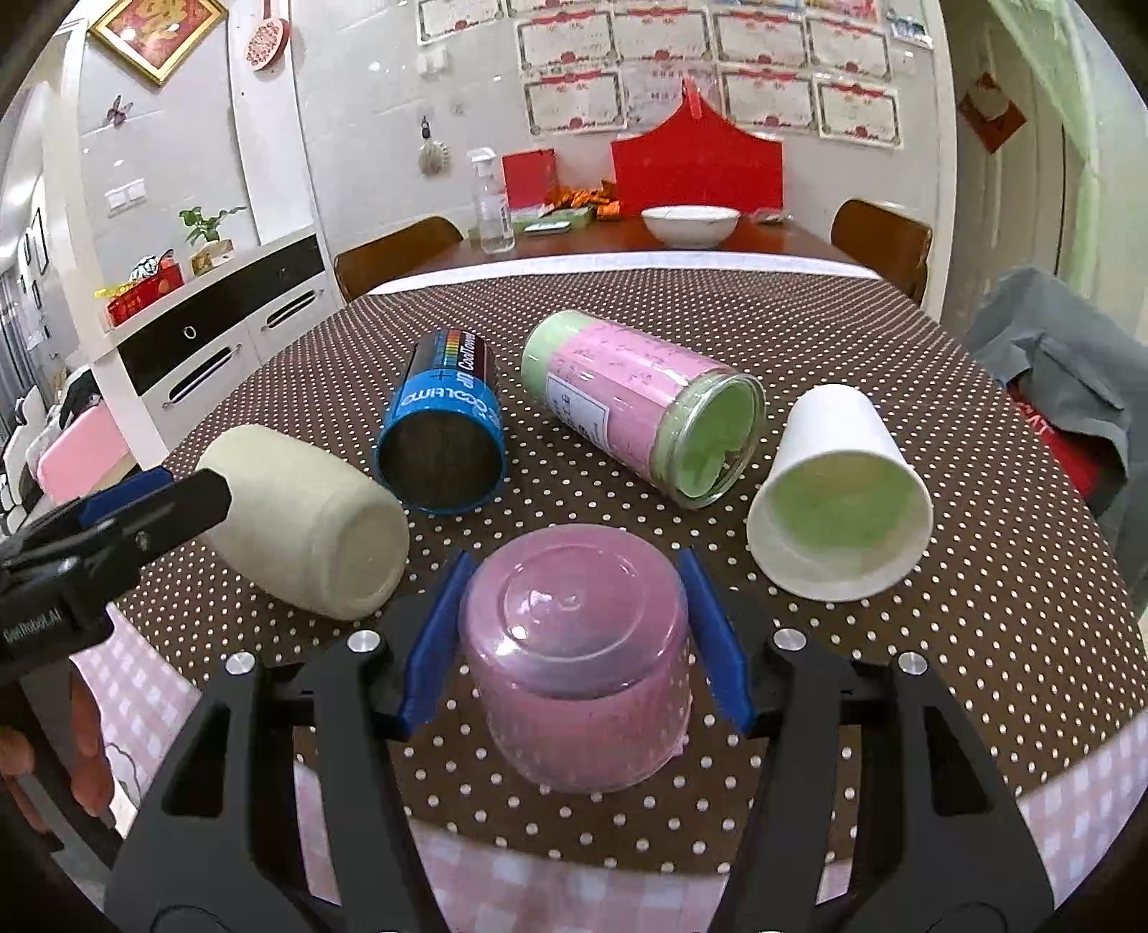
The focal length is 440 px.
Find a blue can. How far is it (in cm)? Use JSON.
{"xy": [444, 430], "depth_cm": 20.5}
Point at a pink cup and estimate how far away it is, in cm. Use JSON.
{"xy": [578, 657], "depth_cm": 8.3}
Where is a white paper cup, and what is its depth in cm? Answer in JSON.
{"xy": [840, 504], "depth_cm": 17.2}
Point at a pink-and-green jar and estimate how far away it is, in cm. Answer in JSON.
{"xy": [639, 402], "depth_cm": 19.2}
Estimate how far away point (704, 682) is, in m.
0.14
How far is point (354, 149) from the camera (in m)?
1.09
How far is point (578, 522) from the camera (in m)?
0.21
